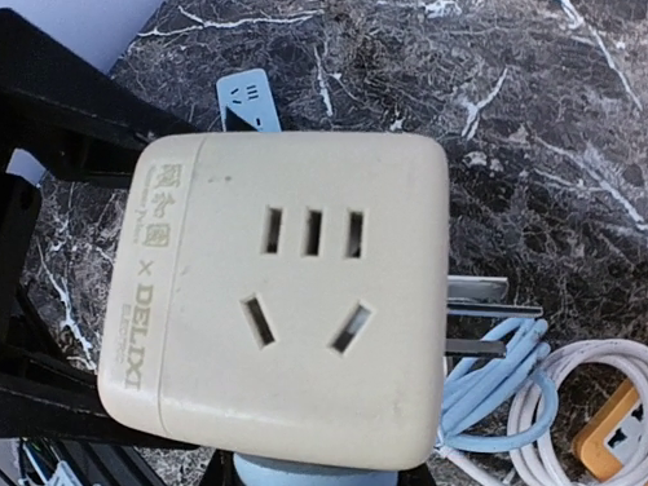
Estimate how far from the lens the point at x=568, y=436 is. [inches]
8.4 inches.
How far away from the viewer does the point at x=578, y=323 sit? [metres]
0.231 metres.
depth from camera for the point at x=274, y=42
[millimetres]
404 millimetres.
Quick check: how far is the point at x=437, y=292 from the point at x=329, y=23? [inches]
15.2 inches.
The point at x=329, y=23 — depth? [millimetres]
385 millimetres.
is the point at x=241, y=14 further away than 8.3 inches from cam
Yep.
